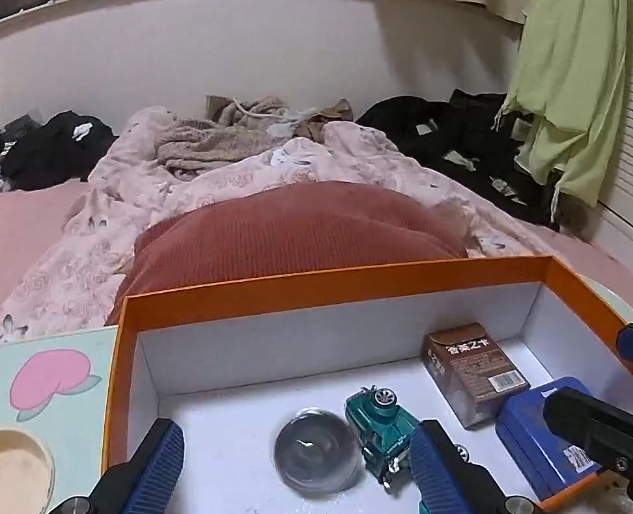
Question: Let me know whether the spot at (319, 63) is farther from the camera than 0.5m.
Answer: Yes

Question: distance camera the spot at (64, 269)
Use a full sentence.
Answer: The distance between the lens and the spot at (64, 269) is 0.51m.

Question: Work out which of the box at (335, 278) and the spot at (348, 460) is closer to the camera. Use a full sentence.
Answer: Out of the box at (335, 278) and the spot at (348, 460), closest to the camera is the spot at (348, 460).

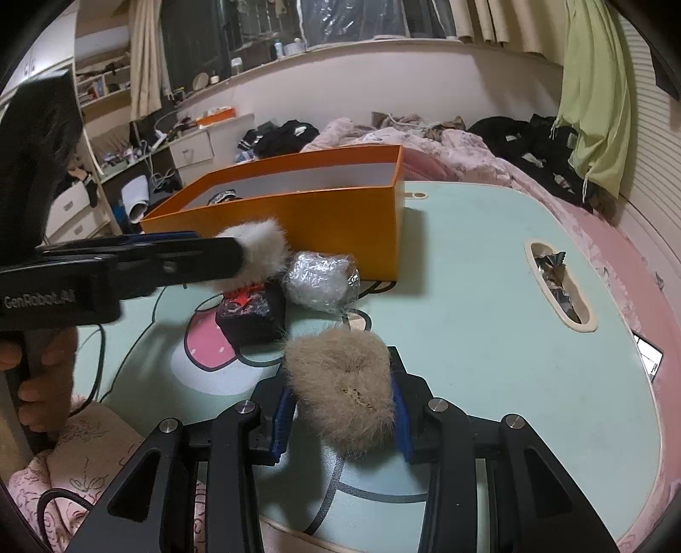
Question: Let me know whether the box at (297, 212) is farther from the camera than 0.2m.
Answer: No

Question: distance camera the tan puff at (340, 395)
Use a full sentence.
Answer: The distance between the lens and the tan puff at (340, 395) is 0.09m.

Question: Work out which of the spot at (185, 403) and the spot at (457, 429) is closer to the camera. Use a full sentence.
Answer: Out of the spot at (185, 403) and the spot at (457, 429), closest to the camera is the spot at (457, 429).

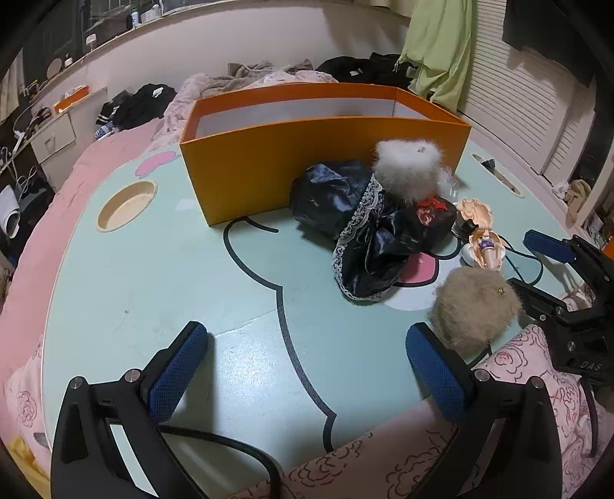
Question: Let me know whether the white fur puff at (406, 172) is farther from the camera than 0.065m.
Answer: Yes

Question: distance camera the orange box at (326, 153)
Use a full sentence.
Answer: The distance between the lens and the orange box at (326, 153) is 0.14m.

Question: Work out which of the brown fur ball at (474, 307) and the mint table at (153, 268) is closer to the camera. Use a full sentence.
Answer: Out of the brown fur ball at (474, 307) and the mint table at (153, 268), closest to the camera is the brown fur ball.

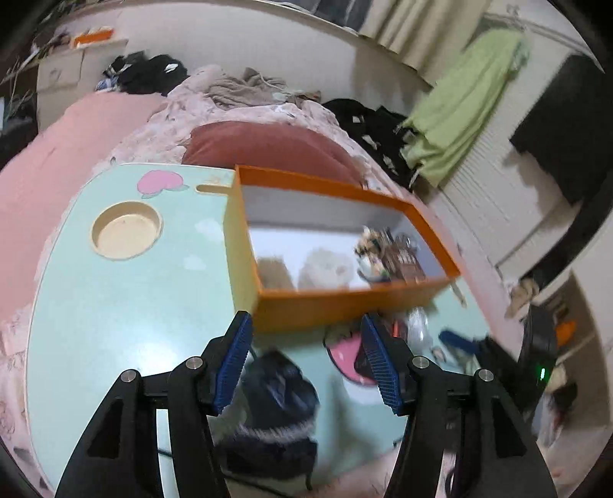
Question: Let me know whether the spot at (496, 158) is farther from the camera than 0.5m.
Answer: Yes

Question: distance camera the spot at (316, 442)
Use a full sentence.
Answer: The distance between the lens and the spot at (316, 442) is 0.12m.

Question: Work out which of the spot at (461, 348) and the spot at (376, 89) is closer to the camera. Use a full sentence.
Answer: Out of the spot at (461, 348) and the spot at (376, 89), closest to the camera is the spot at (461, 348).

